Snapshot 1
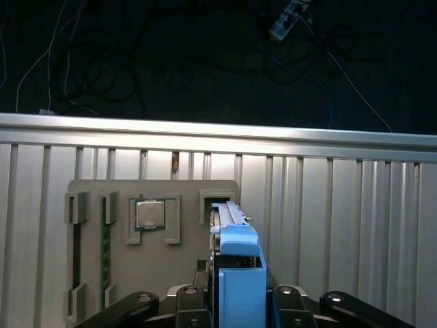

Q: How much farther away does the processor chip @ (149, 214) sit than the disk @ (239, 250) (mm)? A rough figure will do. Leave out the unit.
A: 208
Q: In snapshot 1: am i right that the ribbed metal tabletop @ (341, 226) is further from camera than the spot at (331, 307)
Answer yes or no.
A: Yes.
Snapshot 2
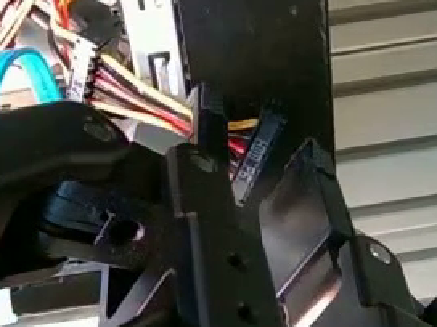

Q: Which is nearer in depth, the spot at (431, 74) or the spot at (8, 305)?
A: spot at (8, 305)
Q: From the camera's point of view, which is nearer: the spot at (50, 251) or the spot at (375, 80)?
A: spot at (50, 251)
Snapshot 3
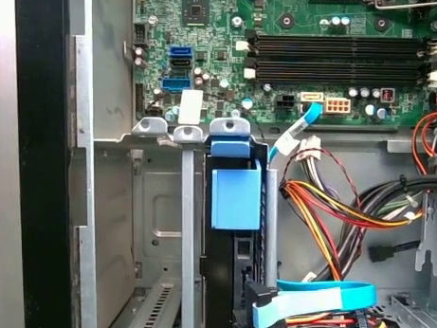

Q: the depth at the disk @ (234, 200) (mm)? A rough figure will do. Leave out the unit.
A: 163
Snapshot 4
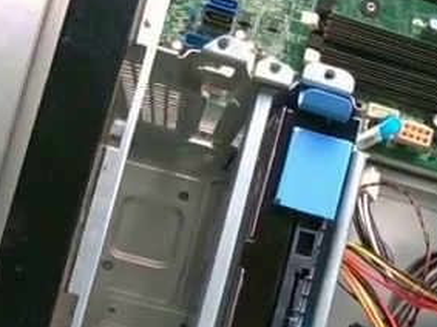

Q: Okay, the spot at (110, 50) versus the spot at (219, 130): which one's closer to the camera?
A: spot at (110, 50)
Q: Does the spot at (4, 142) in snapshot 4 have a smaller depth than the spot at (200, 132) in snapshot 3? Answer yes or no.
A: No.
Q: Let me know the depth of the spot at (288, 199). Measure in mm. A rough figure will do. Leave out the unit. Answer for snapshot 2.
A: 145
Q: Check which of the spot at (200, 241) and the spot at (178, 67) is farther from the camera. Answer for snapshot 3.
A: spot at (178, 67)
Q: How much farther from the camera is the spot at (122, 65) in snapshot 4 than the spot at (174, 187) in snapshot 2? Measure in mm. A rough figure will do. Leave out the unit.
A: 71
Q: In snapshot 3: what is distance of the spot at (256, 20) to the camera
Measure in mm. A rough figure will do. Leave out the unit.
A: 301
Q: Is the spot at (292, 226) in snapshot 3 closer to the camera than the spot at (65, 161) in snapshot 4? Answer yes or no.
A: No.
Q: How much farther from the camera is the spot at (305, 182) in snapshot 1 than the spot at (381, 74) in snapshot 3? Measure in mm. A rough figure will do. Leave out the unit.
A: 57
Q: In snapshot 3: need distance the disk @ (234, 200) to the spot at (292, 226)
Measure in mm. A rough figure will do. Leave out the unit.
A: 166
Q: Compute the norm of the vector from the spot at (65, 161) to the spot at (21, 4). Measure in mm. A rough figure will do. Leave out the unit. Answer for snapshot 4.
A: 214
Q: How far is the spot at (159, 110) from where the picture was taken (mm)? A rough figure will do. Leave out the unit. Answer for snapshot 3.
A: 299
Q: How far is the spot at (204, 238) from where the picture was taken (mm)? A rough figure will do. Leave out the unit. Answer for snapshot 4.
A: 344
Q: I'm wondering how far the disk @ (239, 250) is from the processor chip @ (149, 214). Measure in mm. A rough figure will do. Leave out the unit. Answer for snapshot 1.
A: 228
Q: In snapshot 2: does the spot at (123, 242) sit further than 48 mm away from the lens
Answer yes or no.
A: Yes.
